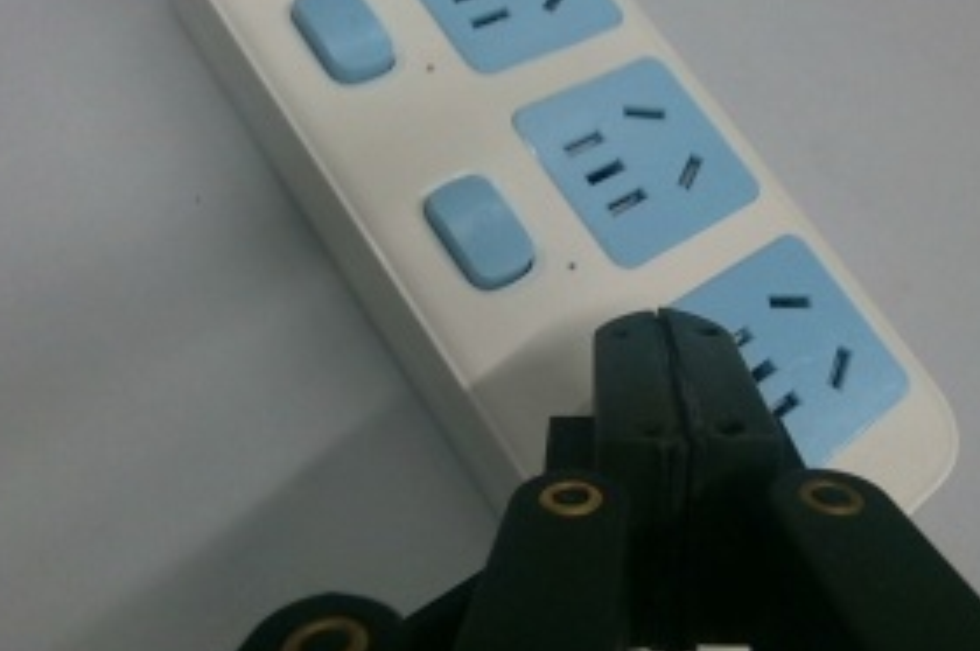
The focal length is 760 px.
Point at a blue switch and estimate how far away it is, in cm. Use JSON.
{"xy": [467, 211], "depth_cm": 12.0}
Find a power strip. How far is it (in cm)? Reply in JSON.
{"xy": [537, 190], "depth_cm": 12.7}
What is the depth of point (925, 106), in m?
0.202
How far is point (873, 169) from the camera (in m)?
0.189
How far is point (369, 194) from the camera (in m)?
0.120
